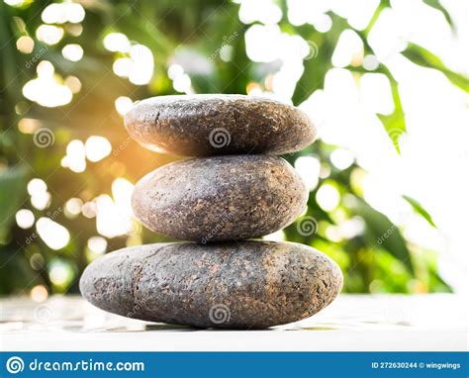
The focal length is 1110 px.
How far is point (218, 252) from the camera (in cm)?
52.9
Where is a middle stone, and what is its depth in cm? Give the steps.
Position in the image: (221, 197)
Endpoints: (134, 203), (306, 191)
Apparent span = √((306 − 134)² + (203 − 191)²) = 172 px
Actual span ≈ 8.2 cm
Distance from the camera = focal length × actual span ÷ apparent span = 1110 × 8.2 ÷ 172 = 52.9 cm
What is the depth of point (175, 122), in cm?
52.5
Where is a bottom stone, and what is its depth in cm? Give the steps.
Position in the image: (215, 284)
Endpoints: (80, 284), (341, 282)
Apparent span = √((341 − 80)² + (284 − 282)²) = 261 px
Actual span ≈ 12.3 cm
Distance from the camera = focal length × actual span ÷ apparent span = 1110 × 12.3 ÷ 261 = 52.3 cm
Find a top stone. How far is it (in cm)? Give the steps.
Position in the image: (219, 126)
Endpoints: (124, 120), (316, 130)
Apparent span = √((316 − 124)² + (130 − 120)²) = 192 px
Actual span ≈ 9.2 cm
Distance from the camera = focal length × actual span ÷ apparent span = 1110 × 9.2 ÷ 192 = 53.2 cm
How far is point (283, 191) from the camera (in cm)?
52.6
